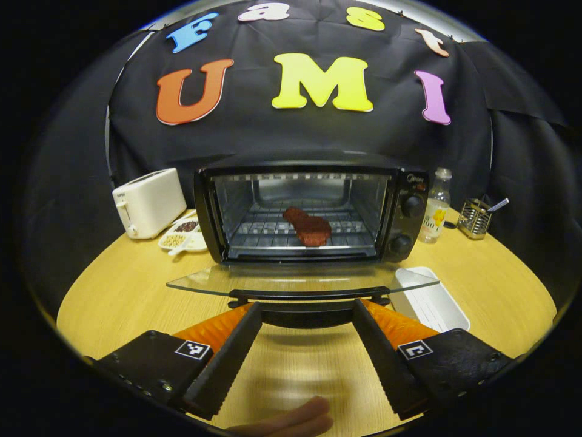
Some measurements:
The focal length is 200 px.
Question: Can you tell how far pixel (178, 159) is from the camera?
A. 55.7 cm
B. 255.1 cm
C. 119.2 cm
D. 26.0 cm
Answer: A. 55.7 cm

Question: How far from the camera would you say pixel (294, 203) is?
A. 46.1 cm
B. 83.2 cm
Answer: A. 46.1 cm

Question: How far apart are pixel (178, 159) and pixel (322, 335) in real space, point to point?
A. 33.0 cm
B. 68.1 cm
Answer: B. 68.1 cm

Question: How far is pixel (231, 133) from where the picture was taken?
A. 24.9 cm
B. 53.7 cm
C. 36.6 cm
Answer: B. 53.7 cm

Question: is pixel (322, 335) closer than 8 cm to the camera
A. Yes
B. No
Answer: B. No

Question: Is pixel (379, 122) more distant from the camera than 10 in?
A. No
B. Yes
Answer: B. Yes

